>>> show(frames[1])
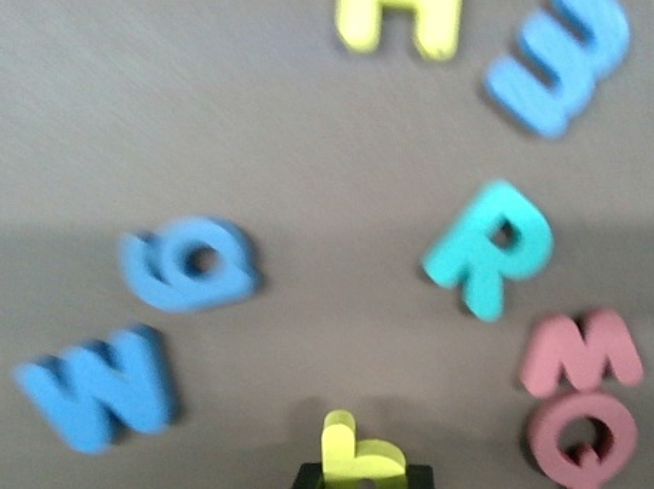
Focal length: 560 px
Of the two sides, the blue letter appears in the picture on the right.
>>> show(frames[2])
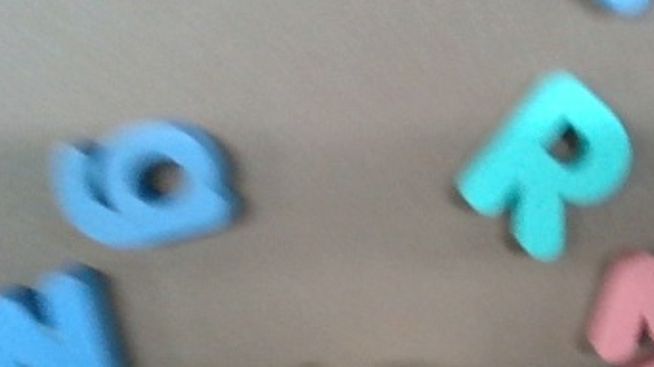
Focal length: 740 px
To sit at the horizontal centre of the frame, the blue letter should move left.
